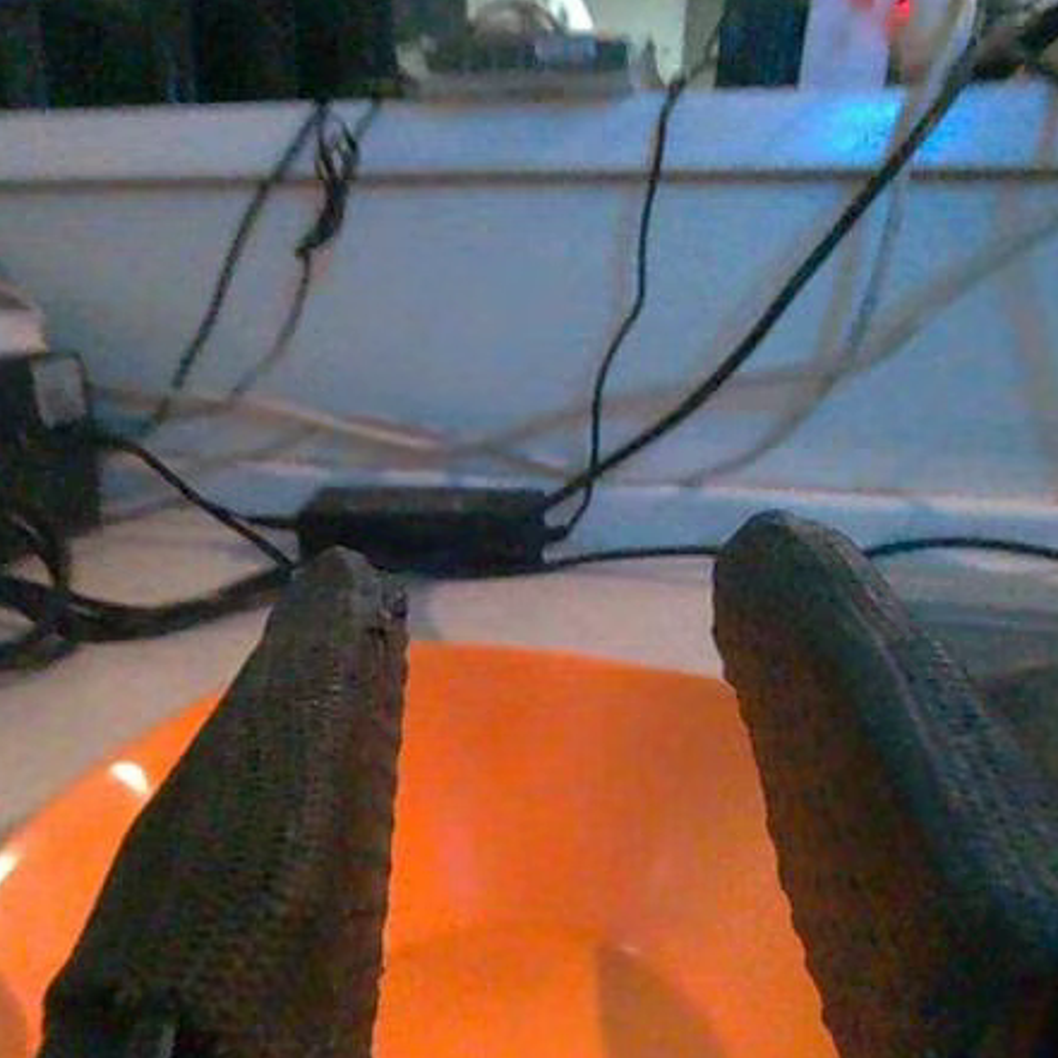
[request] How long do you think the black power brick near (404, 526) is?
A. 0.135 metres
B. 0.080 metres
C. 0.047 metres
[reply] A
